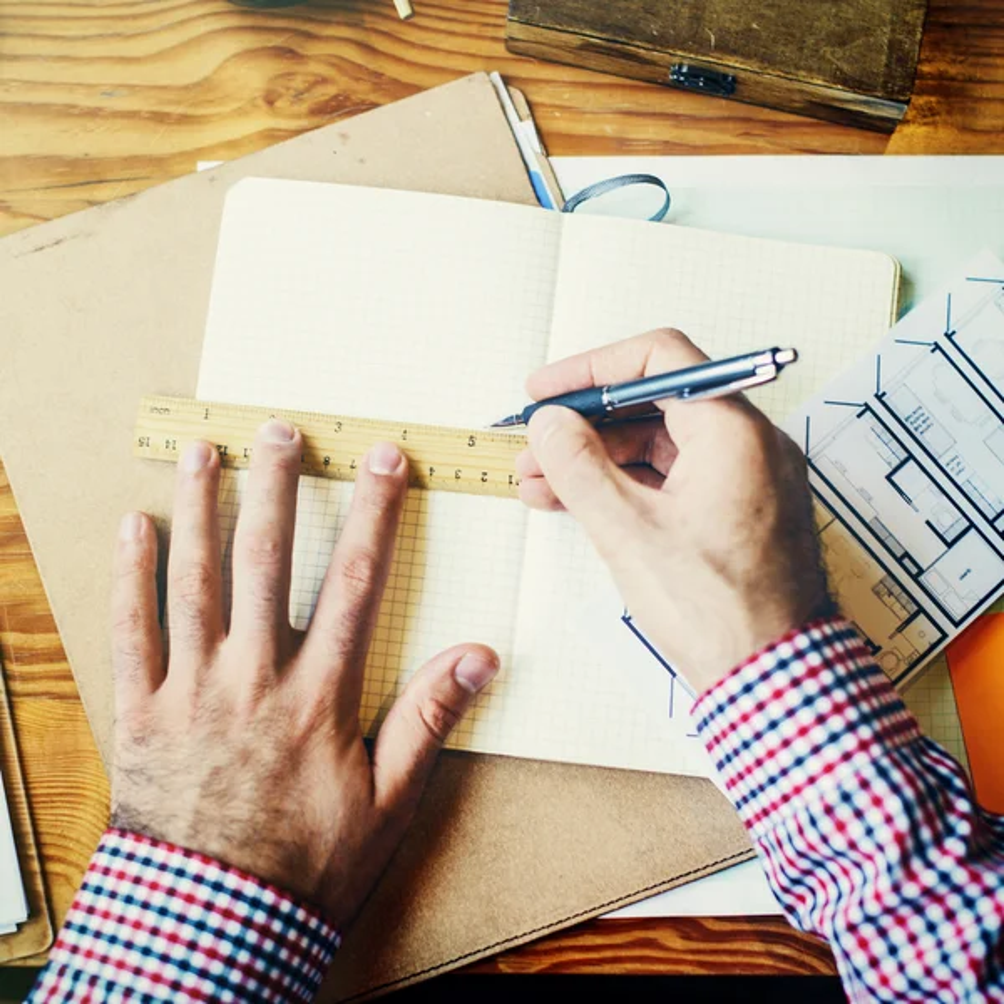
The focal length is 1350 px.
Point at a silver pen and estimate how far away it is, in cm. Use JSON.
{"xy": [670, 385], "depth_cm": 47.4}
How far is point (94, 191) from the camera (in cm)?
56.9
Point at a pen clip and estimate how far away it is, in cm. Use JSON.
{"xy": [733, 385], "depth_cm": 45.8}
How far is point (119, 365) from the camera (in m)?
0.548
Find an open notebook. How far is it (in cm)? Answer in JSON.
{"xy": [469, 365], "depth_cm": 54.1}
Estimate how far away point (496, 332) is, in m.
0.544
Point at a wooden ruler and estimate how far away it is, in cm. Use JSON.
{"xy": [333, 444], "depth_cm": 53.5}
